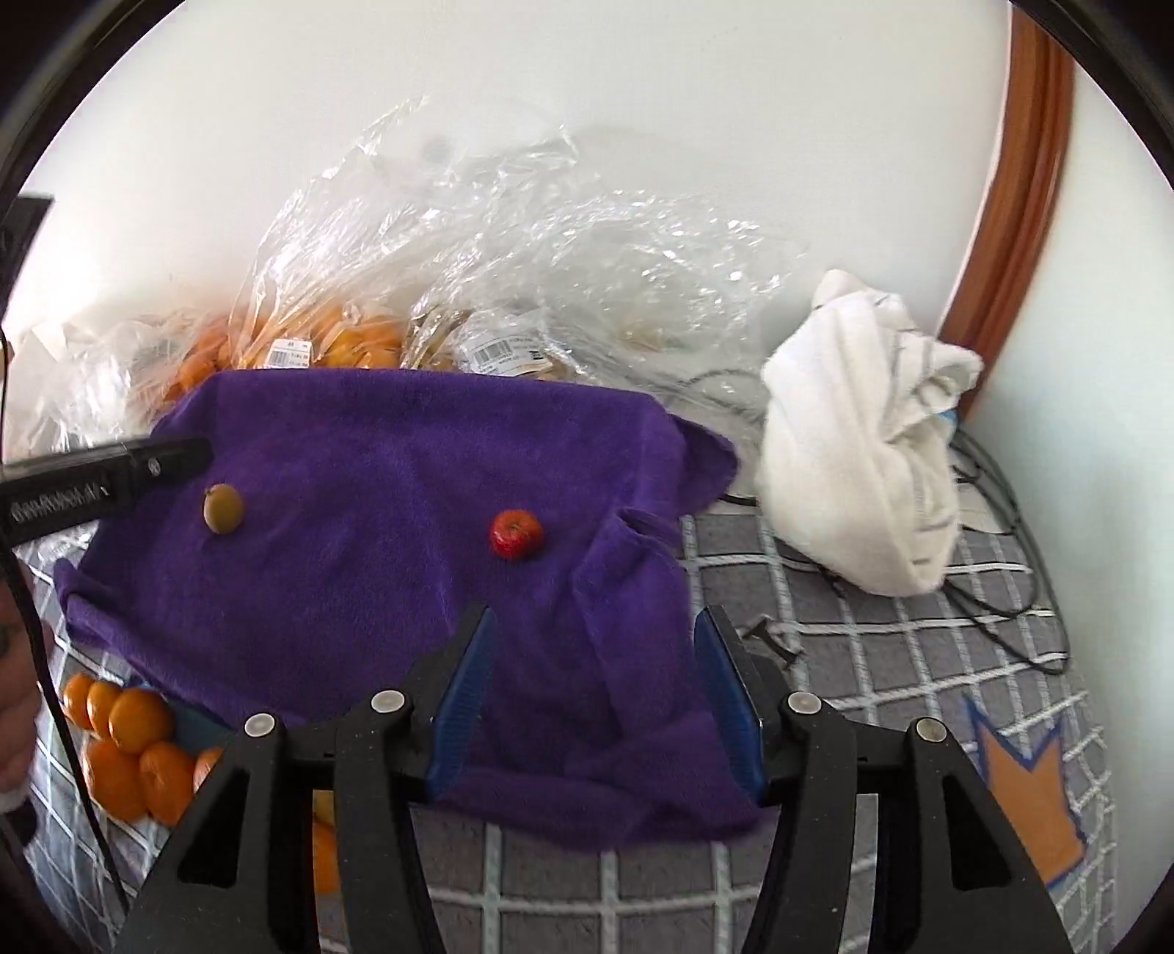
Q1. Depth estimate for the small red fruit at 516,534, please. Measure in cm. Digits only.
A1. 19.8

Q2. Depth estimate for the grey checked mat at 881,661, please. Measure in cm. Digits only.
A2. 18.5

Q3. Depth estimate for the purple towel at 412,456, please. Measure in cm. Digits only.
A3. 24.7

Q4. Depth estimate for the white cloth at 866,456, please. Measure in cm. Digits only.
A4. 18.5

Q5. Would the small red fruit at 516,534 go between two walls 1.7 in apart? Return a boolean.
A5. True

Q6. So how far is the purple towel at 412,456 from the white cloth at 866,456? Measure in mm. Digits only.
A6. 242

